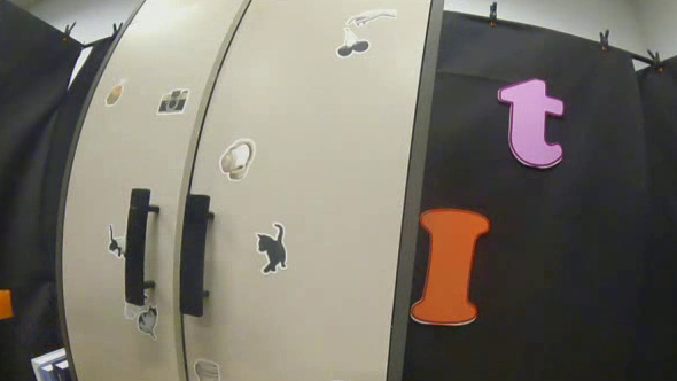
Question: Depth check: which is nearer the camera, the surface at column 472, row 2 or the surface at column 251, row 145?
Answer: The surface at column 251, row 145.

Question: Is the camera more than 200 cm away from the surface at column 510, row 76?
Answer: No.

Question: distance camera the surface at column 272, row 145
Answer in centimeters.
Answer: Roughly 34 cm.

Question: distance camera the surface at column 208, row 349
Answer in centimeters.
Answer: Roughly 33 cm.

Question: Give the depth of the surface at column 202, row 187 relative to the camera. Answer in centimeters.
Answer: Roughly 35 cm.

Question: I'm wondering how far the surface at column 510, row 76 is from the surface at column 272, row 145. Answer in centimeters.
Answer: Roughly 80 cm.

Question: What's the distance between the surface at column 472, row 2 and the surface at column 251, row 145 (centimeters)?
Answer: Roughly 100 cm.

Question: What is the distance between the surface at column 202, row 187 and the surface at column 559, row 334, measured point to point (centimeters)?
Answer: Roughly 88 cm.

